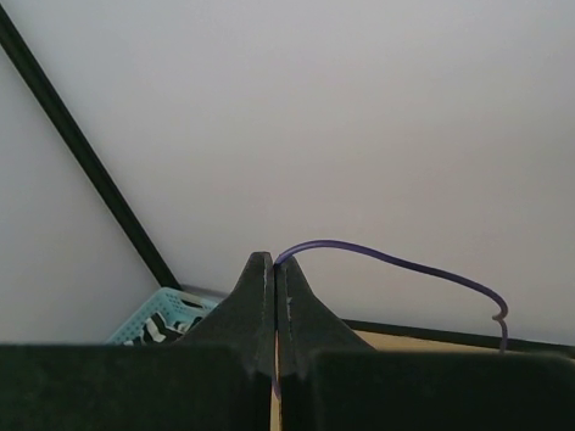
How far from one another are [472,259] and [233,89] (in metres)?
0.443

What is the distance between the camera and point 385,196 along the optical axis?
2.365ft

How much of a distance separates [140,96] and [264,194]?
27.3 centimetres

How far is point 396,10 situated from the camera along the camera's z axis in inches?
20.98

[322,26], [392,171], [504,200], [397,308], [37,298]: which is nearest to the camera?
[322,26]

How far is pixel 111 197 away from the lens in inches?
41.78

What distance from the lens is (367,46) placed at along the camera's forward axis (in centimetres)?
57.7

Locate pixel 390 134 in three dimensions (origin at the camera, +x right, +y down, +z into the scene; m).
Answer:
(0.139, -0.110, 0.644)

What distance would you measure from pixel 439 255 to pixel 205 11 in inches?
19.66

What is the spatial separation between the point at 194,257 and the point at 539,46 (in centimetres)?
81.6

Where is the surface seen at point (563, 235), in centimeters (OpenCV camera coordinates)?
(36.3, 2.6, 62.4)

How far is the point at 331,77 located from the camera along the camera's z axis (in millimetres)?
627

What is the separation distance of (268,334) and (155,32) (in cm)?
72.3

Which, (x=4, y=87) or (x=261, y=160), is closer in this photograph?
(x=261, y=160)

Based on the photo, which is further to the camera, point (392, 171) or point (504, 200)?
point (392, 171)

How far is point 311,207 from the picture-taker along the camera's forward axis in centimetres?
80.9

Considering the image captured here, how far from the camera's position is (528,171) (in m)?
0.588

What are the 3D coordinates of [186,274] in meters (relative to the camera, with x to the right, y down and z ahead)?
(-0.243, 0.142, 1.163)

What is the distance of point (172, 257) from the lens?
3.758 feet

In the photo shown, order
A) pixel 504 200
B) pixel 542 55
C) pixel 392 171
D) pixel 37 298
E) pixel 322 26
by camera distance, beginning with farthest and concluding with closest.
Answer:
pixel 37 298 → pixel 392 171 → pixel 504 200 → pixel 322 26 → pixel 542 55

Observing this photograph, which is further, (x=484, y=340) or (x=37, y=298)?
(x=37, y=298)

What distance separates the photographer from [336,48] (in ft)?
1.958

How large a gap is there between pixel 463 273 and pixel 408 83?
328mm
